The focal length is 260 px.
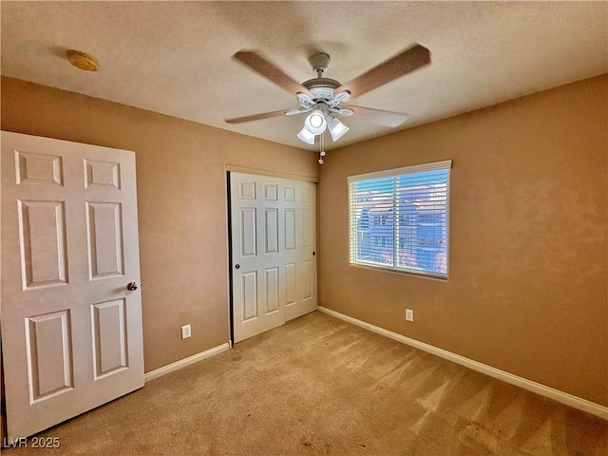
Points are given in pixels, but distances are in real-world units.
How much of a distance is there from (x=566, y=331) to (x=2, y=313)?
152 inches

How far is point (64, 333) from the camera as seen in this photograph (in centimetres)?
179

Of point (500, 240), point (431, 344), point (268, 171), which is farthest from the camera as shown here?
point (268, 171)

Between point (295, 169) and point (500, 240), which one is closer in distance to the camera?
point (500, 240)

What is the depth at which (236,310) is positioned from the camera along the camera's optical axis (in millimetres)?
2918

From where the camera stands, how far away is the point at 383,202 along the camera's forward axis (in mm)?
3061

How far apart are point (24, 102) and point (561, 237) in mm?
3948

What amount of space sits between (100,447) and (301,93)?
247 cm

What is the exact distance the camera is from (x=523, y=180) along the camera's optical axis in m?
2.08

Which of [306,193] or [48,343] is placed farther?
[306,193]

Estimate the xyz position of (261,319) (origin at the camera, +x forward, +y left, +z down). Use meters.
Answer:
(3.15, 0.52, 1.13)

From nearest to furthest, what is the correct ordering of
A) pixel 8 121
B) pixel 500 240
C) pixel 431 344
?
pixel 8 121
pixel 500 240
pixel 431 344

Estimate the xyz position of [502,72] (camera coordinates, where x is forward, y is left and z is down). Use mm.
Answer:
(1711, -1323, -1038)

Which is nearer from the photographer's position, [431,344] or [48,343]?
[48,343]

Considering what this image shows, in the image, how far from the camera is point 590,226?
182 centimetres

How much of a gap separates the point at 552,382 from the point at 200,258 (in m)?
3.16

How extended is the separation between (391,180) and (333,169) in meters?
0.91

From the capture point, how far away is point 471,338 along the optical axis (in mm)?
2389

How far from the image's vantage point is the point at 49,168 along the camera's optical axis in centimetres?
172

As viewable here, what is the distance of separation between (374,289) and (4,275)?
3184 millimetres

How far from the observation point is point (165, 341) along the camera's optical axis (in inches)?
93.8

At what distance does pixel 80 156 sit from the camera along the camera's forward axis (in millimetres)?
1836

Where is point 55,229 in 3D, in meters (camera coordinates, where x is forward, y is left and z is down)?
(1.75, 1.70, 0.01)
